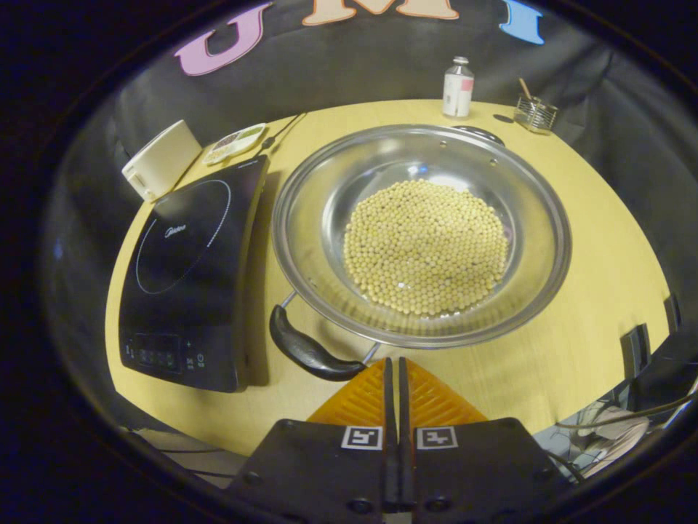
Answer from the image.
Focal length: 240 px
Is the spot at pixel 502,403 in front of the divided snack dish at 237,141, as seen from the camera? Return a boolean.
true
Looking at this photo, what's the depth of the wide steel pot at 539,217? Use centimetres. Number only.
17.5
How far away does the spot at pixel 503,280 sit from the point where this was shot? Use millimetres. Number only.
188
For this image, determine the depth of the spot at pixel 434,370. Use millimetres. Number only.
174
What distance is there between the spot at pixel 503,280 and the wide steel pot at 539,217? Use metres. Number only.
0.086
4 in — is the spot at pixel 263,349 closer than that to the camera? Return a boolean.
false
